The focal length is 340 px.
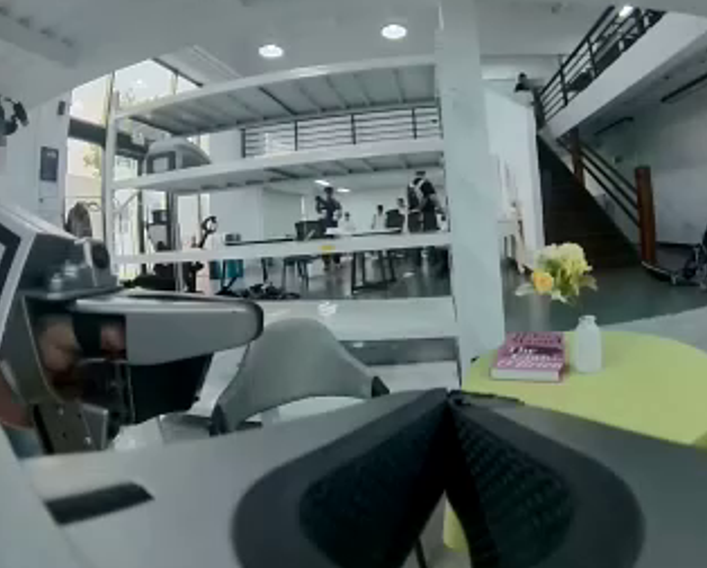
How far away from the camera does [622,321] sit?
192.5 cm

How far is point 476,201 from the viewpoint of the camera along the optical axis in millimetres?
1821

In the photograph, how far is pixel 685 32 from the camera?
1645 mm

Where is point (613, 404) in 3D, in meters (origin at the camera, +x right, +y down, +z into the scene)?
(0.481, 0.261, 0.533)

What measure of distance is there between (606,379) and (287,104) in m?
2.126

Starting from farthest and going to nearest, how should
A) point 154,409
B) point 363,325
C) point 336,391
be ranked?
point 363,325
point 336,391
point 154,409

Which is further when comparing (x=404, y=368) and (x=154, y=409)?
(x=404, y=368)

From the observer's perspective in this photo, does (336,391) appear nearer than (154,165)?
Yes

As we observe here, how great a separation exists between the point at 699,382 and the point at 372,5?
8.754ft

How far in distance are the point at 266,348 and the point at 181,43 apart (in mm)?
2668

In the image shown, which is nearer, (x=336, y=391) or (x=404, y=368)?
(x=336, y=391)

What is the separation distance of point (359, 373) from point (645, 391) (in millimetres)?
836

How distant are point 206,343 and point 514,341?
0.861m

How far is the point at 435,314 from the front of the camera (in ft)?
5.796

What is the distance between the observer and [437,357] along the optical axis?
224.5cm

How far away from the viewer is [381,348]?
2319 millimetres

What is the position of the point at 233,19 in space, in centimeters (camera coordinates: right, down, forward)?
(-104.4, -193.1, 214.5)

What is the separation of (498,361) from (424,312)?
1.075 meters

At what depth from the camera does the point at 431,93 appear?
181.7 cm

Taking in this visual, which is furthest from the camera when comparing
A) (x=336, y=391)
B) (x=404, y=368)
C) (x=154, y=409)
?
(x=404, y=368)

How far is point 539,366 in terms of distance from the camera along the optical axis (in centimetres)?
70.5

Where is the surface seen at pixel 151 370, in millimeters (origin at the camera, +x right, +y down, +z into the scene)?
(-137, 61, 228)

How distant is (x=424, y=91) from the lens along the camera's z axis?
177.4cm
